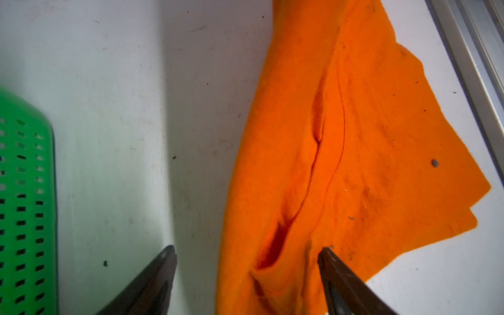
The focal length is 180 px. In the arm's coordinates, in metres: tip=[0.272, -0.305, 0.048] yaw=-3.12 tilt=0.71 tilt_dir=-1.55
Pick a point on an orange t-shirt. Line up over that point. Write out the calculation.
Orange t-shirt: at (359, 130)
Going straight down, the gripper lands at: (250, 242)
Error right in the image ≈ 0.083 m
Error up in the image ≈ 0.074 m
Image right, in the arm's axes = (cos(yaw), sin(yaw)) = (cos(-3.12), sin(-3.12)) = (-1.000, -0.022)
Image up, in the arm's axes = (-sin(yaw), cos(yaw)) = (0.022, -1.000)
Move = error right × image right + error up × image up = 0.083 × (-1.000, -0.022) + 0.074 × (0.022, -1.000) = (-0.081, -0.076) m
New position = tip + move = (0.272, -0.305) + (-0.081, -0.076) = (0.191, -0.381) m
Distance to move = √((-0.081)² + (-0.076)²) = 0.111 m
Lined up to begin with (within 0.02 m)? 0.111 ≥ 0.02, so no
